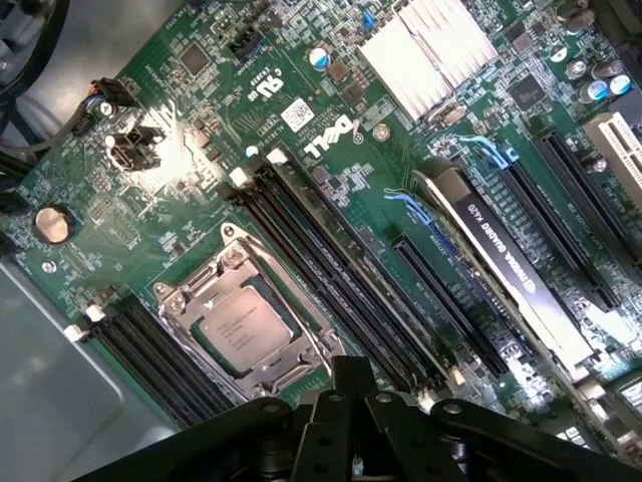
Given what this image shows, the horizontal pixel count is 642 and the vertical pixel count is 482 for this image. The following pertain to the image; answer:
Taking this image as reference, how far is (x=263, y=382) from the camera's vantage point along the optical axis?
0.228m

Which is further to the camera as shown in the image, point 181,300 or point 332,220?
point 181,300

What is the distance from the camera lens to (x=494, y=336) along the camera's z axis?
0.692 ft

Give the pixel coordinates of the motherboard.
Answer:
(202, 121)

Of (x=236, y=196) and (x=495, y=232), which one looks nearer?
(x=495, y=232)

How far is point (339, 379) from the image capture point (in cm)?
12.3

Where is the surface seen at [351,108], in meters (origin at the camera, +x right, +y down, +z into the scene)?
(0.015, -0.066, 0.191)

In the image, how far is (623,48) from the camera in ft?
0.549

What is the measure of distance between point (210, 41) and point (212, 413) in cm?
21.0

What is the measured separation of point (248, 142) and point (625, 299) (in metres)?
0.207

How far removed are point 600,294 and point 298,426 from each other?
16.8 centimetres

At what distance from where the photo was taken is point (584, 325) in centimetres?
20.3

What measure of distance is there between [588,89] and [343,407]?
0.562 ft

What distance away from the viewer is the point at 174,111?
0.662 feet

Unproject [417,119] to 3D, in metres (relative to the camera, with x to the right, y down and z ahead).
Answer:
(0.046, -0.060, 0.188)

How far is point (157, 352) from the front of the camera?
23.4 cm

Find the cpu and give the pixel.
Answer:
(243, 323)

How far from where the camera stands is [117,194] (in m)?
0.217

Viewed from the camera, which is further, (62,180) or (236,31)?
(62,180)
